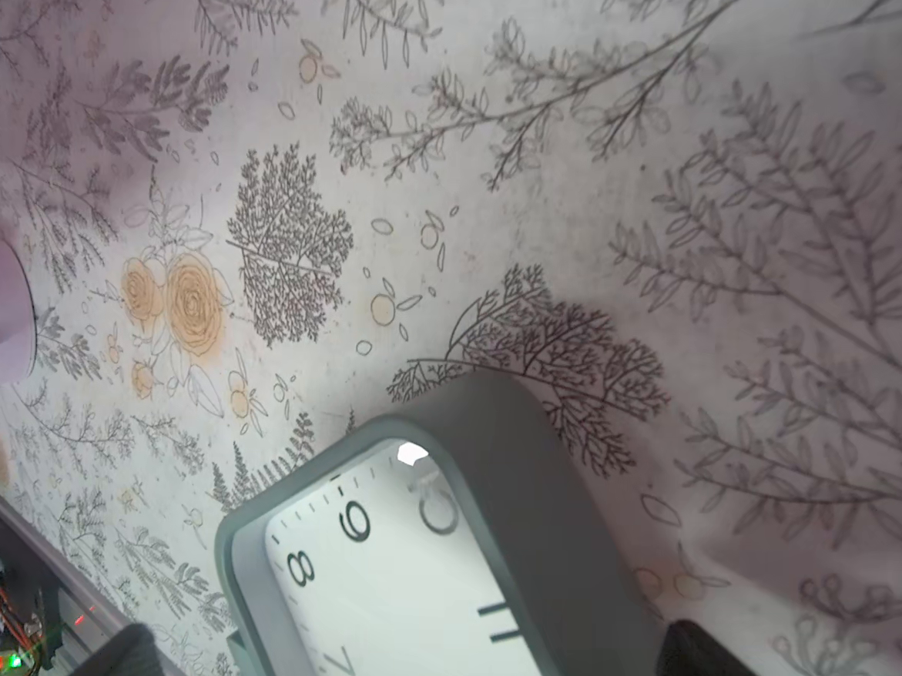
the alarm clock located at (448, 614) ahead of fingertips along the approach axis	38 millimetres
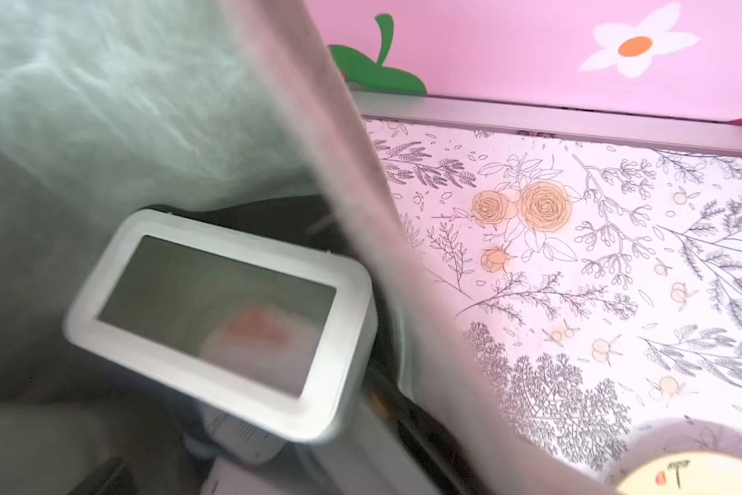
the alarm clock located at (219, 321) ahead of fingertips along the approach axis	73 millimetres
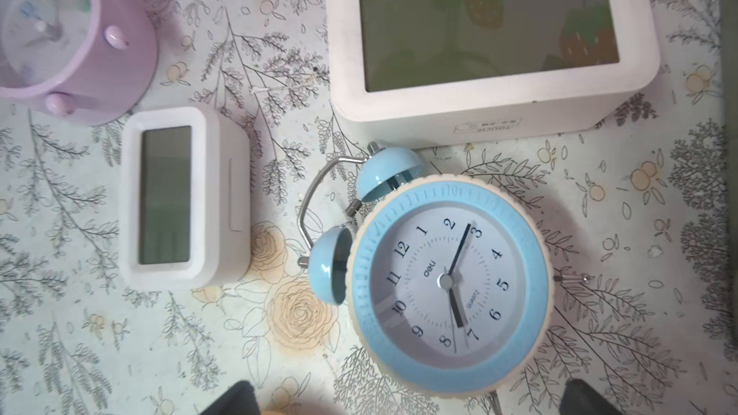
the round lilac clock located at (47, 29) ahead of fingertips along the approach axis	135 millimetres
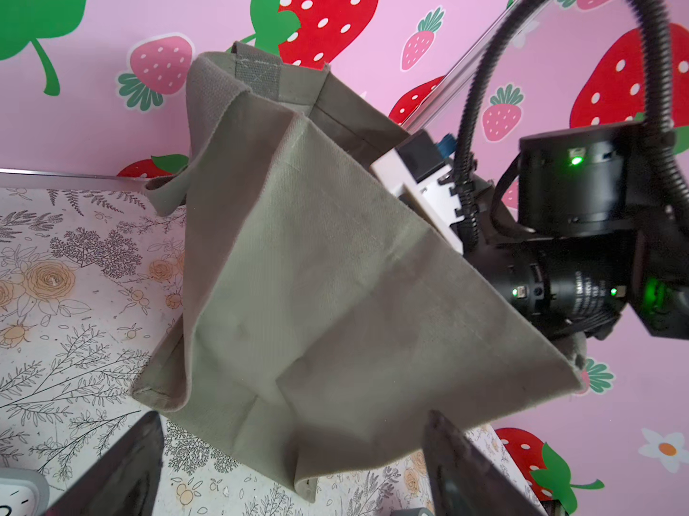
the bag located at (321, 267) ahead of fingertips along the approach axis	117 millimetres
